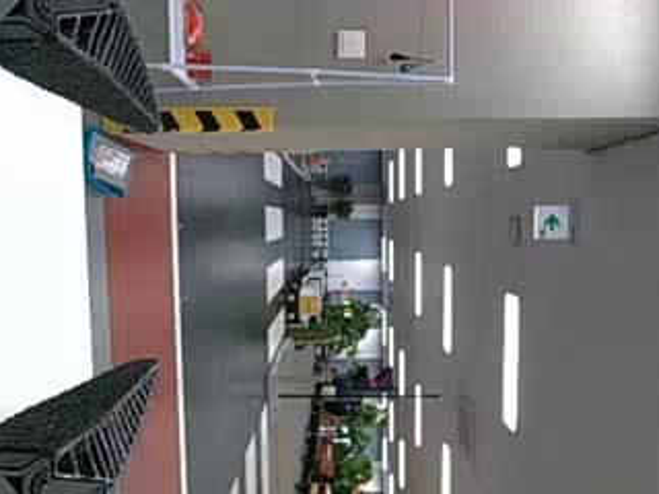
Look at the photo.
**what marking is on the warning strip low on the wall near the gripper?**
Yellow and black stripes

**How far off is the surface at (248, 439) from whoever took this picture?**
519 centimetres

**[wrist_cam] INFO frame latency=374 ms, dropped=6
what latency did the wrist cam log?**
374 ms

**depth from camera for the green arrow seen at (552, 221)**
296 centimetres

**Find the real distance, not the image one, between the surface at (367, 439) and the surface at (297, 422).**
402 centimetres

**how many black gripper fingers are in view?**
There are two black gripper fingers.

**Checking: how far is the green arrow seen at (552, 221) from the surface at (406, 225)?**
730 centimetres

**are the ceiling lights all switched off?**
No, they're lit.

